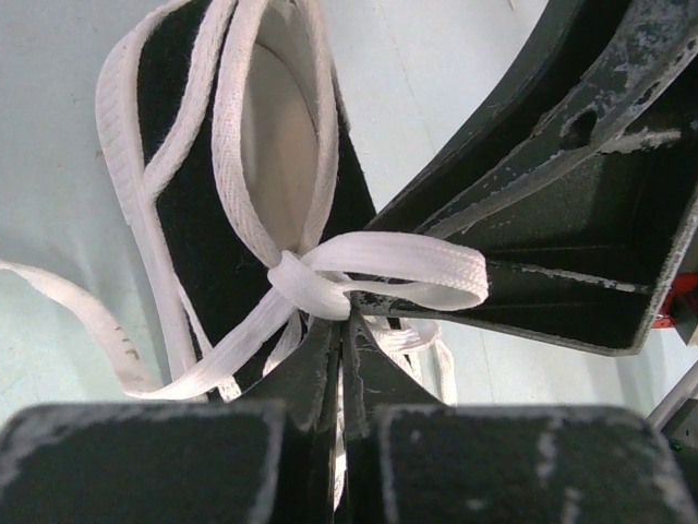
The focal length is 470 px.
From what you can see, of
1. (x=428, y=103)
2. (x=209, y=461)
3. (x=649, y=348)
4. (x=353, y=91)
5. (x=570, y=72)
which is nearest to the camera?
(x=209, y=461)

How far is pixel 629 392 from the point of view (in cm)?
41.0

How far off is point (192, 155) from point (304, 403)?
0.278ft

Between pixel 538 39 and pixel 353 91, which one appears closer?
pixel 538 39

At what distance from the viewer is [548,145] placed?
0.102 m

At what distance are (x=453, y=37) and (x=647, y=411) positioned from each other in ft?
1.230

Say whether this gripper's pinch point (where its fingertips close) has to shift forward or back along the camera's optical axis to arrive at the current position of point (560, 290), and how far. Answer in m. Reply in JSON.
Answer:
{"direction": "back", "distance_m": 0.022}

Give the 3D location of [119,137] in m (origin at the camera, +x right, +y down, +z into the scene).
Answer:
(-0.071, -0.039, 0.145)

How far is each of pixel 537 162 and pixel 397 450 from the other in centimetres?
8.7

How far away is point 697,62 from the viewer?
0.088 meters

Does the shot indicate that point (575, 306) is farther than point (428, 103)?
No

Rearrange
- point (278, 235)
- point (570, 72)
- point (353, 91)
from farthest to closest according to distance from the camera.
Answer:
point (353, 91) > point (278, 235) > point (570, 72)

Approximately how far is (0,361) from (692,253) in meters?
0.204

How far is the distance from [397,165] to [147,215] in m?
0.153

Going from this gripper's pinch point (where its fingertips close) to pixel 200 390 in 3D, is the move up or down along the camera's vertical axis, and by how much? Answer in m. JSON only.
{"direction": "down", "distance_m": 0.021}

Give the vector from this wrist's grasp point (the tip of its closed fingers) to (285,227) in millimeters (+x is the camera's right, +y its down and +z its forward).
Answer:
(-19, -29, 5)

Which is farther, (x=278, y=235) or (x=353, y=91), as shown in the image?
(x=353, y=91)

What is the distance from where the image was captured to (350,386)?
87 mm

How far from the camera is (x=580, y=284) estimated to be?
0.124 metres

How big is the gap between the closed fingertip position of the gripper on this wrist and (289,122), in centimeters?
6.7

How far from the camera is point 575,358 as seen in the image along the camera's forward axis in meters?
0.358

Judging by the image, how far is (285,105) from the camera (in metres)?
0.152

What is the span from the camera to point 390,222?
0.139 m

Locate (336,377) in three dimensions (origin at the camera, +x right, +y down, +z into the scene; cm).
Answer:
(-0.3, 2.4, 9.7)

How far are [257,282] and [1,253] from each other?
0.087m

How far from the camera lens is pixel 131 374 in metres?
0.159

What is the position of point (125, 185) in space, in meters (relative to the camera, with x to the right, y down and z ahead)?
(-0.070, -0.024, 0.147)
